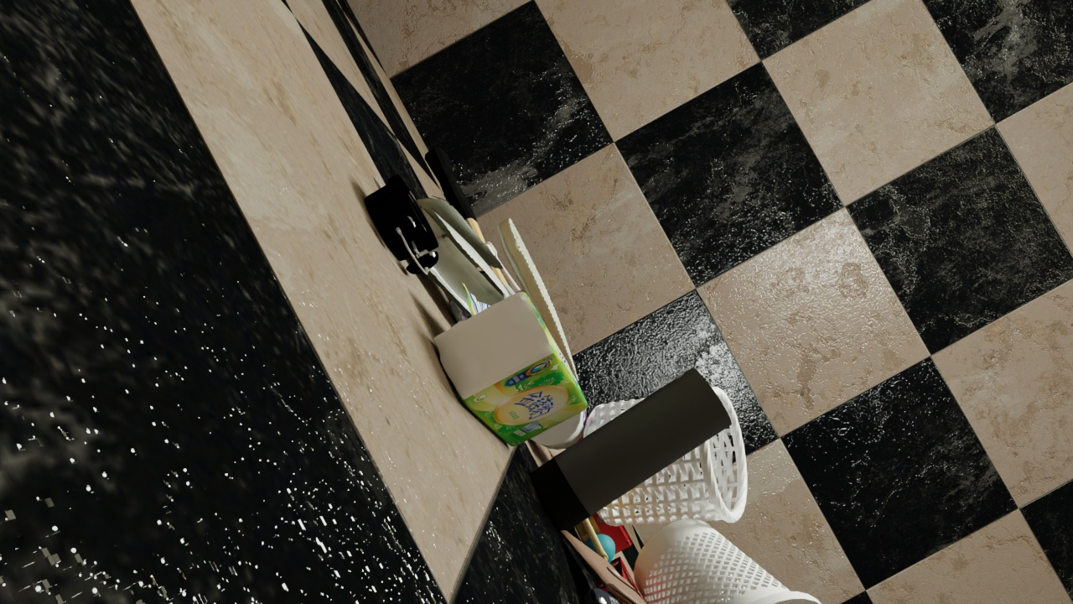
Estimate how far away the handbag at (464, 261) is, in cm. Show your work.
Edge pixels: (416, 199), (504, 298)
True size across the view ~ 16.8 cm
Apparent size = sqrt((504 - 416)**2 + (298 - 199)**2) = 132 px
Focal length ~ 770 px
Distance from the camera = focal length * true size / apparent size = 770 * 16.8 / 132 = 98.0 cm
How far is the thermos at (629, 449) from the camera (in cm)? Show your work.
Edge pixels: (542, 507), (716, 395)
True size across the view ~ 25.1 cm
Apparent size = sqrt((716 - 542)**2 + (507 - 395)**2) = 207 px
Distance from the camera = focal length * true size / apparent size = 770 * 25.1 / 207 = 93.4 cm
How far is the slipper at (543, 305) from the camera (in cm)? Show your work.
Edge pixels: (501, 222), (577, 374)
True size across the view ~ 23.1 cm
Apparent size = sqrt((577 - 501)**2 + (374 - 222)**2) = 170 px
Distance from the camera = focal length * true size / apparent size = 770 * 23.1 / 170 = 104.6 cm
